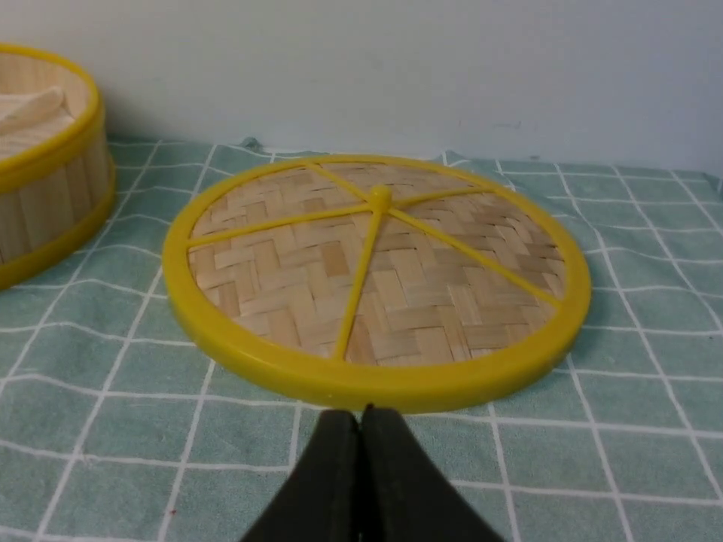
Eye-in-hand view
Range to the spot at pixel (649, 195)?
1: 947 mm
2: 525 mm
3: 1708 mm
2
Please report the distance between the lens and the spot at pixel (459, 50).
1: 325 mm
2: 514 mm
2
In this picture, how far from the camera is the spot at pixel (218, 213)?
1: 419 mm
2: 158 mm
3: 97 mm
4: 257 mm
1
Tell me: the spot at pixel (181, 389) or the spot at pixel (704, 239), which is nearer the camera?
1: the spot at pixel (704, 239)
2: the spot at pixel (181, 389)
2
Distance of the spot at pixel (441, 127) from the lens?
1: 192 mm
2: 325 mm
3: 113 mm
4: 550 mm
4
